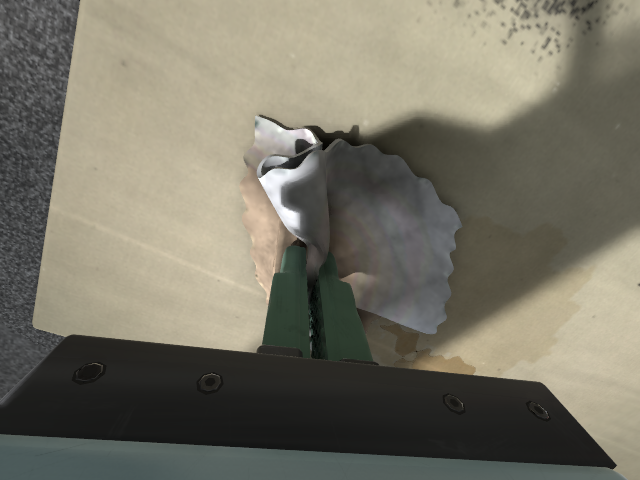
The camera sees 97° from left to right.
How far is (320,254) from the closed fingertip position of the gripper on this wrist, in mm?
35

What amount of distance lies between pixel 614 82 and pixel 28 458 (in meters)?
0.221

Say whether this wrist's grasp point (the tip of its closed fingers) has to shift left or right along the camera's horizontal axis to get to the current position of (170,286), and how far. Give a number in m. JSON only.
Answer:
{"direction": "left", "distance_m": 0.077}

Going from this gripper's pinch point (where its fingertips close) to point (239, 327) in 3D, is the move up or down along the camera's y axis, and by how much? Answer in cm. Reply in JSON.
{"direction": "down", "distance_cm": 4.0}

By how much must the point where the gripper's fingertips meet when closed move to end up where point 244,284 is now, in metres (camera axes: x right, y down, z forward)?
(-0.036, 0.012, 0.009)

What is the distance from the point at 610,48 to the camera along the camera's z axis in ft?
0.408

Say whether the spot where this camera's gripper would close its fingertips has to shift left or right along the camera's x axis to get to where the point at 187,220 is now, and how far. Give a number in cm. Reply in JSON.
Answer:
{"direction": "left", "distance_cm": 6.0}

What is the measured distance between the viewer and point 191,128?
12.7cm

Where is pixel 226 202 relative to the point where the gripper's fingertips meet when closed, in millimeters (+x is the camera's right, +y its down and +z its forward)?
(-40, -32, -11)

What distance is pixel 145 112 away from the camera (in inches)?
4.84

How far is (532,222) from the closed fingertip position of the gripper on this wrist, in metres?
0.127

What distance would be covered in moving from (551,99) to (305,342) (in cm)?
15.4

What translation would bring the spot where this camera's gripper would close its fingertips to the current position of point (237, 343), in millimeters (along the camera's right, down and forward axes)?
(-45, 52, 27)

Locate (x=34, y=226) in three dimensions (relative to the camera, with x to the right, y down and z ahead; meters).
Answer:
(-0.900, -0.043, 0.895)

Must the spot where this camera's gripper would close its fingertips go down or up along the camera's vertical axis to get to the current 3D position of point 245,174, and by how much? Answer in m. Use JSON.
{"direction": "up", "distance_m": 0.045}

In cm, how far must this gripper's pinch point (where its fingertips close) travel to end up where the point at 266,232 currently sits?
2.7

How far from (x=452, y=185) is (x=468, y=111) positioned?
35 millimetres

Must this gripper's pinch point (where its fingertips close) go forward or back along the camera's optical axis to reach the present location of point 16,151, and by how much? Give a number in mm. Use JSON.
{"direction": "forward", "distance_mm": 652}

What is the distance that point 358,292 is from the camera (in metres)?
0.152

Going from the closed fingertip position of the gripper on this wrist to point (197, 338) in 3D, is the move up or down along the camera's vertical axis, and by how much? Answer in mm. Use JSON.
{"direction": "down", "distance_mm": 48}
